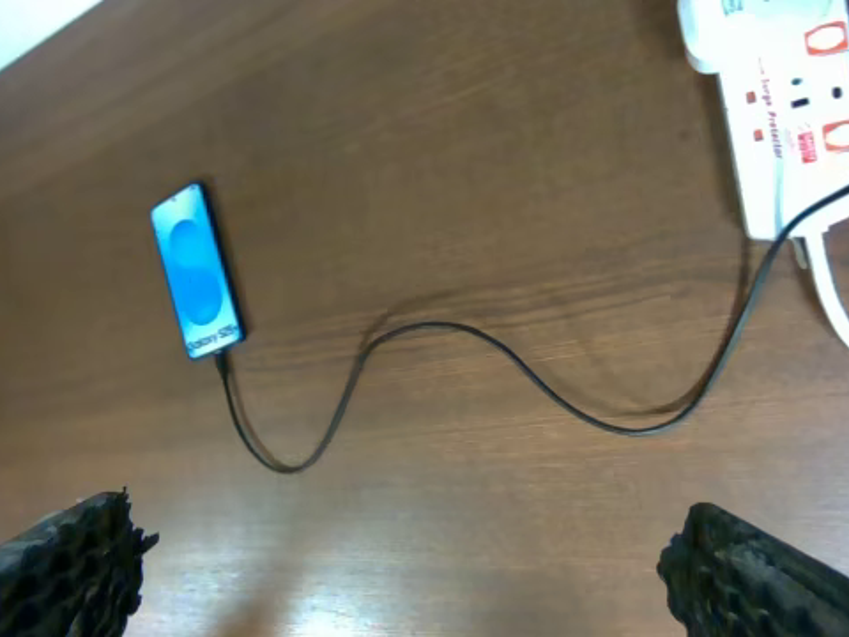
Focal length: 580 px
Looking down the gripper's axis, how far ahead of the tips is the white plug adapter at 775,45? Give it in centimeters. The white plug adapter at 775,45 is 28.5 centimeters ahead.
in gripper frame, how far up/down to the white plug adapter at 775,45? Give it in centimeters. Move 7.8 centimeters up.
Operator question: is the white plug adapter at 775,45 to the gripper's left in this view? no
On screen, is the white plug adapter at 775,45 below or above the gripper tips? The white plug adapter at 775,45 appears above the gripper tips in the photo.
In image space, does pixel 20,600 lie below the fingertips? Yes.
